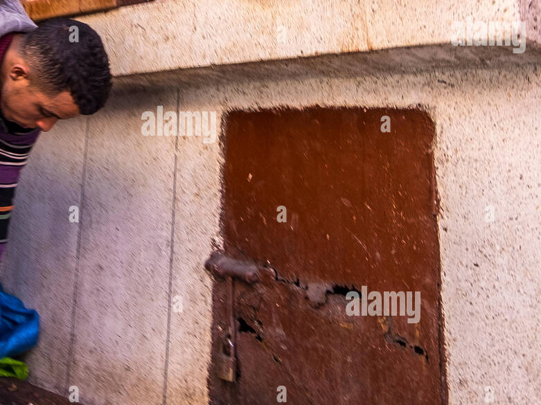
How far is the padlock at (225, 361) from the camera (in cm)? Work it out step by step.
Edge pixels: (226, 336), (226, 381)
True size ≈ 17.7 cm
Size in the image = 381 − 336 = 45 px
Focal length ≈ 740 px
Depth = focal length × true size ÷ size in the image = 740 × 17.7 ÷ 45 = 291.1 cm
